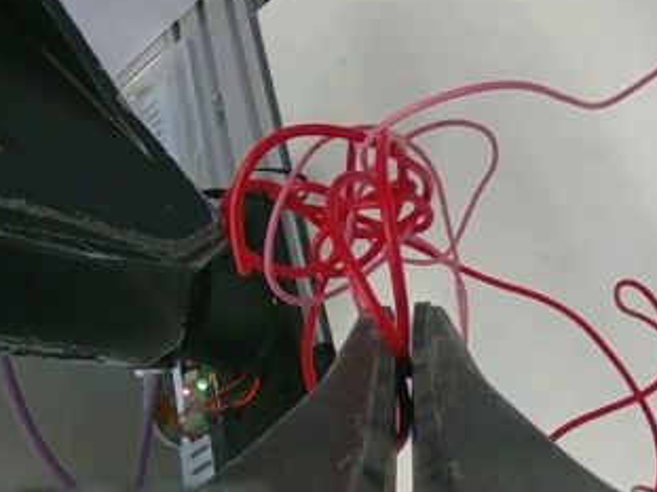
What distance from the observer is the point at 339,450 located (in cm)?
8.7

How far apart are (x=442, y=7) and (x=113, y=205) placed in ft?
1.409

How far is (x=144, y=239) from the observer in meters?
0.165

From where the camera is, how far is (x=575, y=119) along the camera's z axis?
0.464 m

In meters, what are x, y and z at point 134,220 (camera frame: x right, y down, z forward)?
(-0.034, -0.005, 0.166)

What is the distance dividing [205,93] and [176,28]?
0.094 m

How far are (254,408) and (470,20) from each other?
10.40 inches

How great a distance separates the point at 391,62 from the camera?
22.54 inches

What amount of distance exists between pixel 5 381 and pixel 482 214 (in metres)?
0.430

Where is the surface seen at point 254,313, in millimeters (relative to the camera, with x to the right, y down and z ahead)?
(-42, 39, 548)

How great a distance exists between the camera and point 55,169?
0.165m

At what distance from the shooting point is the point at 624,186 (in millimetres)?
432

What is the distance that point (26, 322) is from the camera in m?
0.181

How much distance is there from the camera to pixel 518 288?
1.490ft

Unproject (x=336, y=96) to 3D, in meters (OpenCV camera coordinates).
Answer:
(0.007, -0.099, 0.598)

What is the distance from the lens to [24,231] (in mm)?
159

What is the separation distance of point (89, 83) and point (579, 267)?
1.035ft
